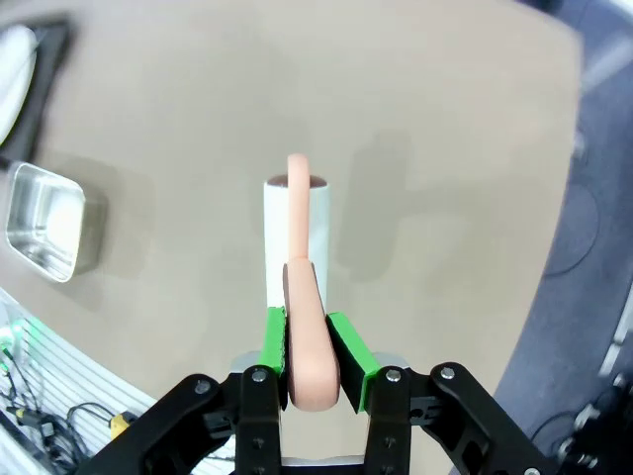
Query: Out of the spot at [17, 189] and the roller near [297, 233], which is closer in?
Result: The roller near [297, 233].
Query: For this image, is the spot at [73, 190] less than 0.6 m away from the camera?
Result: Yes.
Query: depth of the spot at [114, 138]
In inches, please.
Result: Approx. 16.0 in.
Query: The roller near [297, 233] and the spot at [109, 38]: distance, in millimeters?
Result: Approx. 474 mm.
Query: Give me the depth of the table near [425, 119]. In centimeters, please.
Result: Approx. 34.0 cm.
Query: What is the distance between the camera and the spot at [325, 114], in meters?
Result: Approx. 0.358 m.
